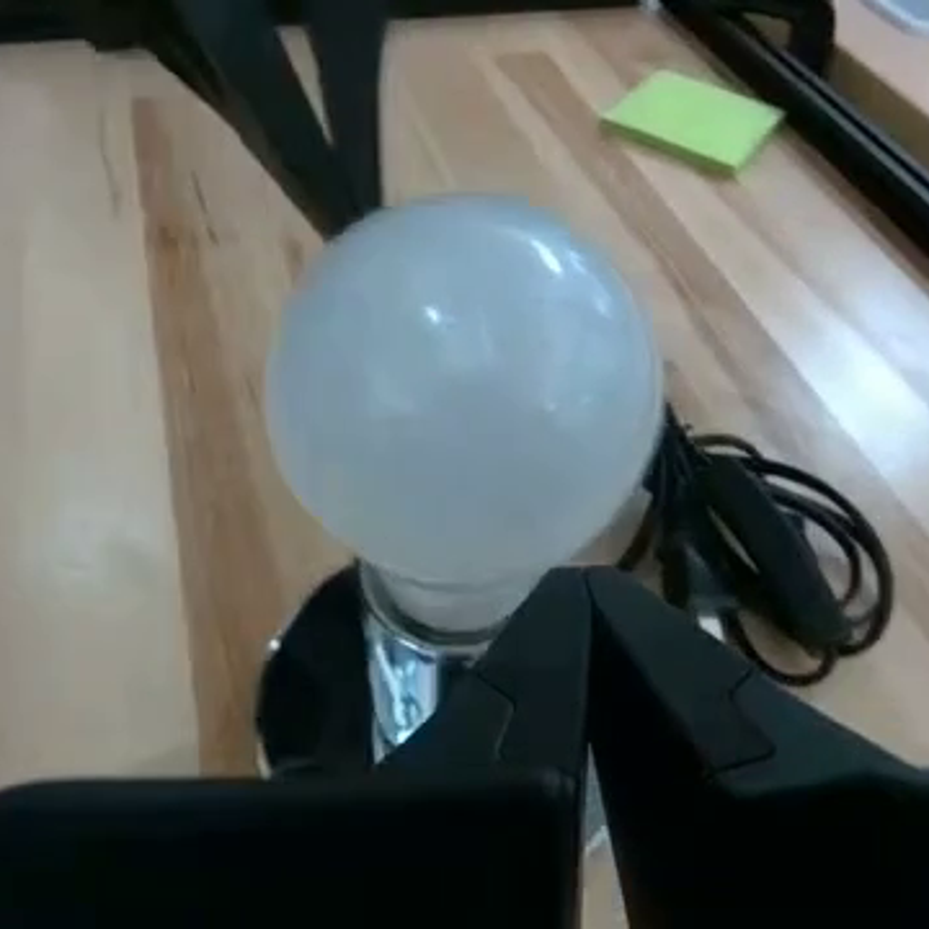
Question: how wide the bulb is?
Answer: 6.5 cm

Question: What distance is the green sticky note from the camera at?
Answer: 44.0 cm

